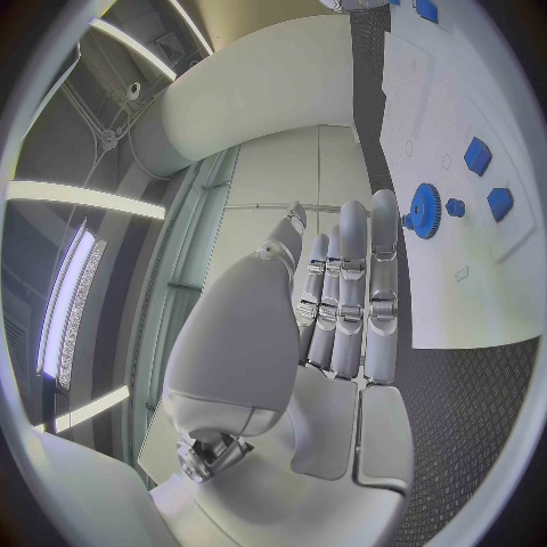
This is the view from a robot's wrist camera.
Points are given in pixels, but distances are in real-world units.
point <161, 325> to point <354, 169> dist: 8.2 ft
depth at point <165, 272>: 5.5 ft
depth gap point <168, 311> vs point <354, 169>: 1.4 ft
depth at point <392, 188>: 0.8 ft
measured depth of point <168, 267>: 5.7 ft
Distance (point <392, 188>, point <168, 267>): 7.3 ft
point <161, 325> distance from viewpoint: 5.1 ft
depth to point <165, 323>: 5.1 ft
